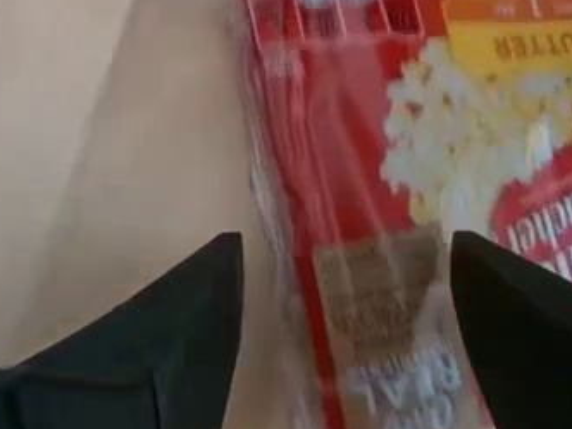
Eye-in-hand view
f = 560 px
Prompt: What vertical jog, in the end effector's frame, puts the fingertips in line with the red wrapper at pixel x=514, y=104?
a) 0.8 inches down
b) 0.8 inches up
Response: b

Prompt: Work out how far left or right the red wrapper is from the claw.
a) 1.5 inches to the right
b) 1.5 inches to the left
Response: a

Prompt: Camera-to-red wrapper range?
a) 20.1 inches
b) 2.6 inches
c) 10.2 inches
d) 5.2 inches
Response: d

